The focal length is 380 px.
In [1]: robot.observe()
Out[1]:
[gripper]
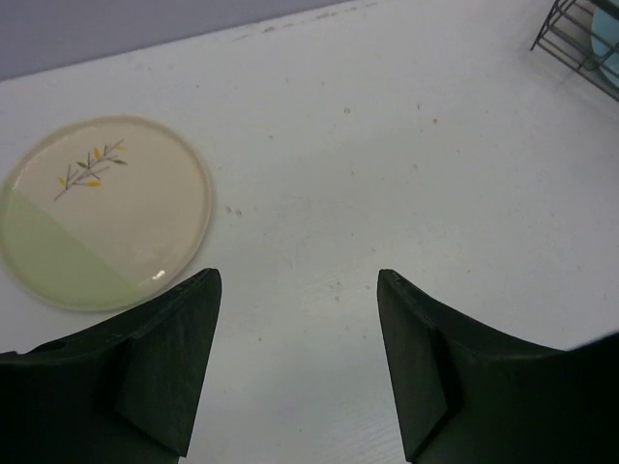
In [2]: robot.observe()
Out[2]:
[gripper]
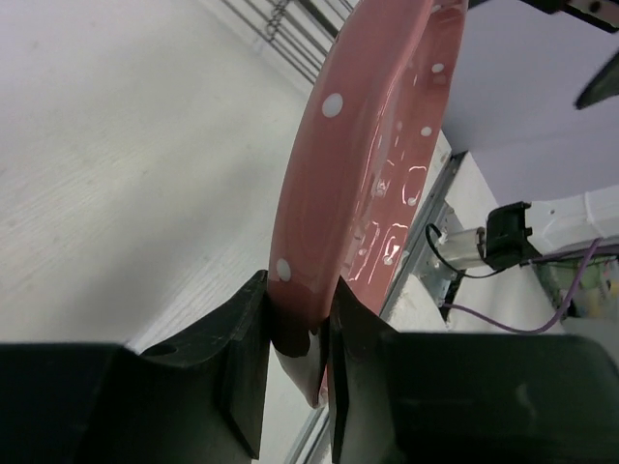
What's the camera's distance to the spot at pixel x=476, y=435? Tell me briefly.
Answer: About 29 mm.
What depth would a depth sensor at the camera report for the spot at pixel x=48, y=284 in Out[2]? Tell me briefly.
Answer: Estimated at 282 mm.
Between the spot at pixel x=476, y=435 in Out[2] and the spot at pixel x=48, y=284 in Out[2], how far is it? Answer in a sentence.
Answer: They're about 330 mm apart.
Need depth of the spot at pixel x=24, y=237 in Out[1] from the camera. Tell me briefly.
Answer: Roughly 365 mm from the viewpoint.
